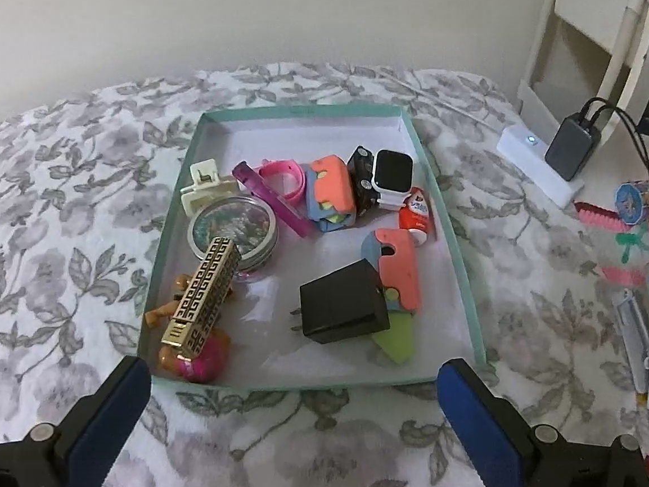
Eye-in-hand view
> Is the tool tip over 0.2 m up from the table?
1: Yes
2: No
2
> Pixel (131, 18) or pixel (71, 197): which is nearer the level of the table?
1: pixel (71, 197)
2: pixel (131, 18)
1
